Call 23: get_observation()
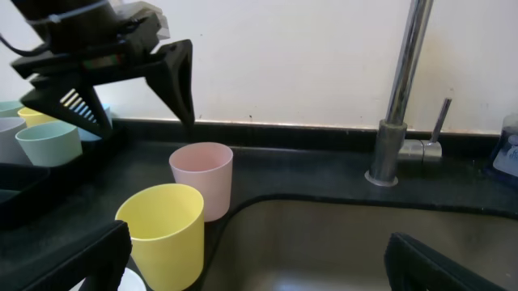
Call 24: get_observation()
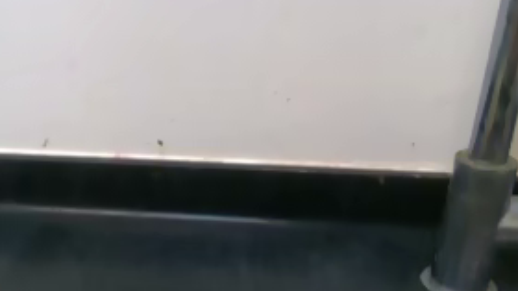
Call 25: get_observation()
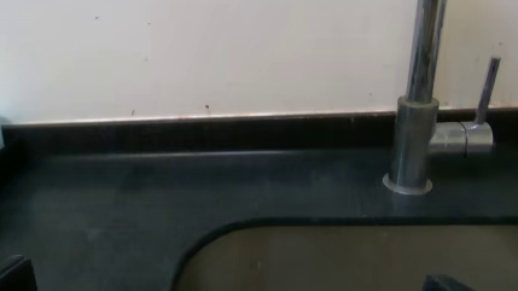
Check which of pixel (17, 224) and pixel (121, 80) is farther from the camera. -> Pixel (121, 80).
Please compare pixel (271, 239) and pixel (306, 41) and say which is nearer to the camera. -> Pixel (271, 239).
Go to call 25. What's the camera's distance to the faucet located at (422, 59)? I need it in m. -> 0.372 m.
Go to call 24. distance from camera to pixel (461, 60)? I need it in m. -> 0.475 m.
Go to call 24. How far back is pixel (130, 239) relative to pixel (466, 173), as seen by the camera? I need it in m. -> 0.073 m.
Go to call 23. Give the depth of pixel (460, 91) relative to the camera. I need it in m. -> 0.438 m.
